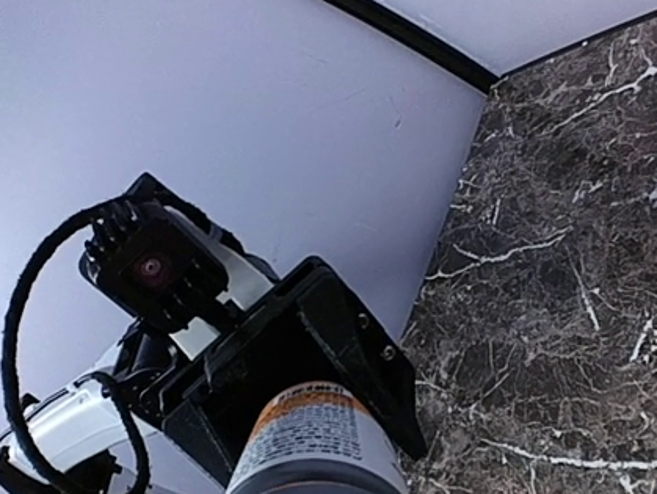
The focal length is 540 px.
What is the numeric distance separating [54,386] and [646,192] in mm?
758

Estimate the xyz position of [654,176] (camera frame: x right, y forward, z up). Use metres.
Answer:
(0.310, 0.447, 0.073)

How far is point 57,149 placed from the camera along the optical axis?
687 millimetres

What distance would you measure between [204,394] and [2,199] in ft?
2.012

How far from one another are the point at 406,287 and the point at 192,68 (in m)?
0.471

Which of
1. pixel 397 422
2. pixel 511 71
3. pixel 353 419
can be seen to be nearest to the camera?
pixel 353 419

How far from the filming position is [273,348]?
0.729 feet

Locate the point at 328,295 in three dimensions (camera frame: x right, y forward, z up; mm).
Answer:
(0, 213, -19)

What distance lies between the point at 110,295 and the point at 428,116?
2.511 ft

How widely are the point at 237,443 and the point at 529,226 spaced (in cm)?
50.1

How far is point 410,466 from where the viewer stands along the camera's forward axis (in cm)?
62.0

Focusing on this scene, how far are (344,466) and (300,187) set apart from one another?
2.281 feet

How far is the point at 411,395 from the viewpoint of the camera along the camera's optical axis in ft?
0.705

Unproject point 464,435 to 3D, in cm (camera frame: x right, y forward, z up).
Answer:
(15.1, 55.4, -20.6)

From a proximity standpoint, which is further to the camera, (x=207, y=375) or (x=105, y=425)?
(x=105, y=425)

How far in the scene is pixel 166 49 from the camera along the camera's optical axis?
739mm

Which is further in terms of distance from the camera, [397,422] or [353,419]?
[397,422]

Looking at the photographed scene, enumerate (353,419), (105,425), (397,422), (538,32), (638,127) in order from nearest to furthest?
(353,419) < (397,422) < (105,425) < (638,127) < (538,32)

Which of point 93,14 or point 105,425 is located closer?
point 105,425

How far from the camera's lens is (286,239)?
0.785m

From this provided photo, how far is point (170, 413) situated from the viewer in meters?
0.213

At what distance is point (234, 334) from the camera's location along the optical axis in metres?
0.233

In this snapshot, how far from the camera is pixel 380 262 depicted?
0.829m
